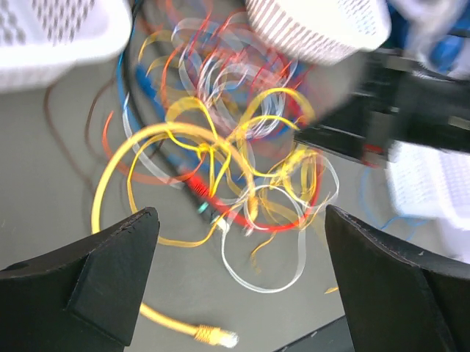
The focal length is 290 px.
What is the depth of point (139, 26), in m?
0.335
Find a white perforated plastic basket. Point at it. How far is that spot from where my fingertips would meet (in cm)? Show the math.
Where the fingertips would meet: pixel (240, 213), depth: about 14.9 cm
White perforated plastic basket: pixel (313, 31), depth: about 39.6 cm
Forward = object depth - fingertip depth = 39.6 - 14.9 = 24.7 cm
Right of the fingertips: about 10.3 cm
Down from the fingertips: about -22.1 cm
Total distance = sqrt(forward^2 + right^2 + down^2) = sqrt(24.7^2 + 10.3^2 + (-22.1)^2) = 34.7 cm
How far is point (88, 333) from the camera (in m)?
0.083
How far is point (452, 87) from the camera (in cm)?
21.4
